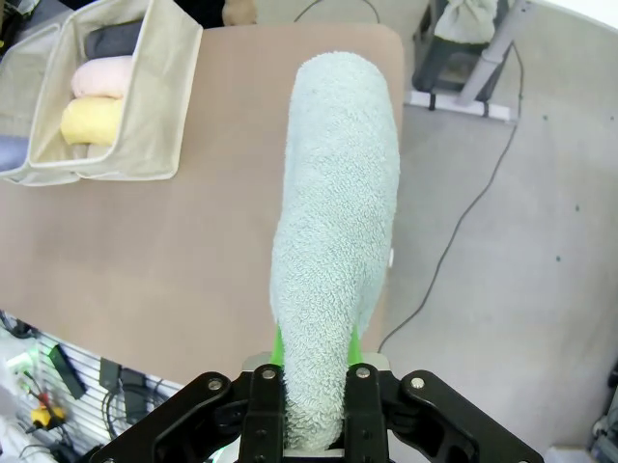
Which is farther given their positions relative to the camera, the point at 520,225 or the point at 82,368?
the point at 520,225

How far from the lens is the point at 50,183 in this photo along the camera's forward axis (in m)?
0.566

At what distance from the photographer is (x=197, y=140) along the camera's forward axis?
1.669ft

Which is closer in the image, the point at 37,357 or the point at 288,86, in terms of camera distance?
the point at 288,86

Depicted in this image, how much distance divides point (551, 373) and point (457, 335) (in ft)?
1.721

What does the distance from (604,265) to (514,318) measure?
527 mm

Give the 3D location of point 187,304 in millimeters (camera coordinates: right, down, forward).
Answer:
(-187, 99, 513)

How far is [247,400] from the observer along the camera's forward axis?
0.097 meters

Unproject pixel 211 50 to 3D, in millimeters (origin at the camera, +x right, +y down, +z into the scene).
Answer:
(-161, -313, 506)

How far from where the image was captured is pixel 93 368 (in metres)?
0.728

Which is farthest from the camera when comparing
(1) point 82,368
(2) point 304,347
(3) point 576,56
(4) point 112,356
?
(3) point 576,56

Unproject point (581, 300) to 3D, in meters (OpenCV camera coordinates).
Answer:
(1.182, 0.261, 1.180)

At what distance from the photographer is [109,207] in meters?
0.540

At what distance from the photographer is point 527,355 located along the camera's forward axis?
1226 mm

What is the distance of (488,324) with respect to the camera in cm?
126.1

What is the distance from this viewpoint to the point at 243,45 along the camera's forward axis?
0.496 meters

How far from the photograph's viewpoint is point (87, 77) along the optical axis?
1.512ft

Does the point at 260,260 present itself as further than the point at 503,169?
No

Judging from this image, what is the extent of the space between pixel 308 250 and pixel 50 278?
2.271 ft

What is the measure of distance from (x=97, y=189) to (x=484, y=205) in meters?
1.294

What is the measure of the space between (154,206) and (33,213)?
349 mm

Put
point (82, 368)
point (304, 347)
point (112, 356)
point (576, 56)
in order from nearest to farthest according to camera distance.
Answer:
1. point (304, 347)
2. point (112, 356)
3. point (82, 368)
4. point (576, 56)

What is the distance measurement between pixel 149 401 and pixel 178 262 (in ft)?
1.333
